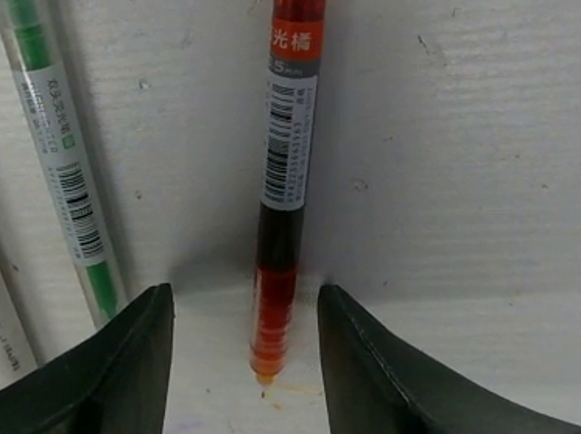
Prompt: Which of these is closer to the viewer: point x=368, y=299 or the orange pen @ x=284, y=142?
Response: the orange pen @ x=284, y=142

Prompt: If you stretched a string from the orange pen @ x=284, y=142 straight to the green pen @ x=35, y=56, how long would it be?
Response: roughly 5.0 cm

Prompt: Is it more than 9 cm from the camera to the green pen @ x=35, y=56? Write 1 for yes and 0 for no.
Response: 1

